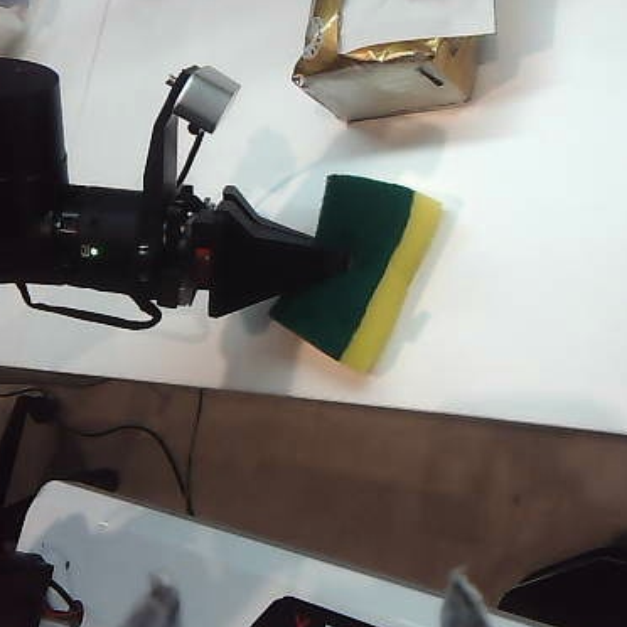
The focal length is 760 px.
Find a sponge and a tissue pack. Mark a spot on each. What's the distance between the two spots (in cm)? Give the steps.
Sponge: pixel (383, 223), depth ≈ 41.9 cm
Tissue pack: pixel (386, 80), depth ≈ 43.0 cm
Difference across the image ≈ 8.1 cm
Depth difference = 43.0 - 41.9 = 1.1 cm
Total distance = √(difference across the image² + depth difference²) = √(8.1² + 1.1²) = 8.2 cm
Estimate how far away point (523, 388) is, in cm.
37.0
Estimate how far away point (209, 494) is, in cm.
167.5
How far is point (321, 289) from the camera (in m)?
0.435
